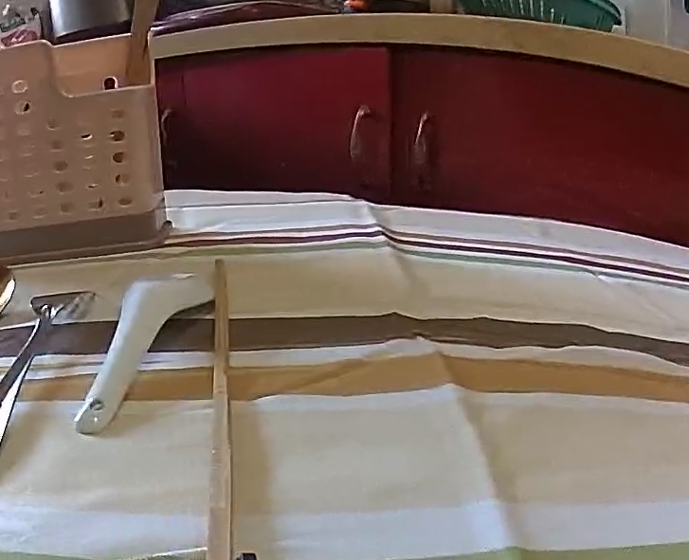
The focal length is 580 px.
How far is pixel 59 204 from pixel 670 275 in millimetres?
425

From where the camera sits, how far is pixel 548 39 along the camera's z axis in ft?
1.88

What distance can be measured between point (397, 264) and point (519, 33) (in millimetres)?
413

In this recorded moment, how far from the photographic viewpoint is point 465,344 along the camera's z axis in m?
0.24

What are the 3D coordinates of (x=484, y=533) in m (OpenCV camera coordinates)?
(0.039, 0.063, 0.138)

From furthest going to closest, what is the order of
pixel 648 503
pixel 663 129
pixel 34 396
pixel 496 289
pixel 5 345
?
1. pixel 663 129
2. pixel 496 289
3. pixel 5 345
4. pixel 34 396
5. pixel 648 503

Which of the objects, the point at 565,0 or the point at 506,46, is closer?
the point at 506,46

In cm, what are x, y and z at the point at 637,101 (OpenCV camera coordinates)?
(32.2, -21.1, 55.7)

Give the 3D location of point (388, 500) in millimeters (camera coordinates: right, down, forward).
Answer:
(13, 58, 149)

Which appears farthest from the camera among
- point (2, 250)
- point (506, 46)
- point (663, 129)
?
point (506, 46)

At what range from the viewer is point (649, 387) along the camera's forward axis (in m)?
0.22

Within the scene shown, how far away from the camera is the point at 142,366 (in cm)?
21.1

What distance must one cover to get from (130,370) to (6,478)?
6.4 cm

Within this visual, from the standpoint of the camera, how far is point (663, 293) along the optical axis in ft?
1.14

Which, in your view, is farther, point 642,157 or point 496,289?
point 642,157

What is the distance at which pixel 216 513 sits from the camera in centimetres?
13.6

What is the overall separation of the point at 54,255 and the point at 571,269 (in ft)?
1.09

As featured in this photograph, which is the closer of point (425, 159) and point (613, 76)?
point (613, 76)

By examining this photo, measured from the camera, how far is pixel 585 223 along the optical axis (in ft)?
2.12

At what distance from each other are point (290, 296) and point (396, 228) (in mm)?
149

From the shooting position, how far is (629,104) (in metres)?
0.56

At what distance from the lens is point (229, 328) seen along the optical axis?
24.5cm

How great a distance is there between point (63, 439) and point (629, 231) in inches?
24.90
